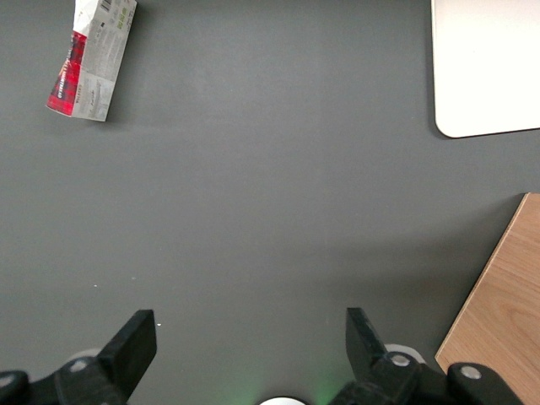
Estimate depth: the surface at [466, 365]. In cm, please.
Depth: 10.0 cm.

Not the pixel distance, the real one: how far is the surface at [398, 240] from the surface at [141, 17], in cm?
Around 59.6 cm.

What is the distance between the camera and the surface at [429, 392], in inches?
The camera is 3.8 in from the surface at [429, 392].

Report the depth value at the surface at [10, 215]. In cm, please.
Close to 62.6 cm.

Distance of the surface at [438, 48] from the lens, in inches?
The depth is 21.0 in.

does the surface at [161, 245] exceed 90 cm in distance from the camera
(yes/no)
No

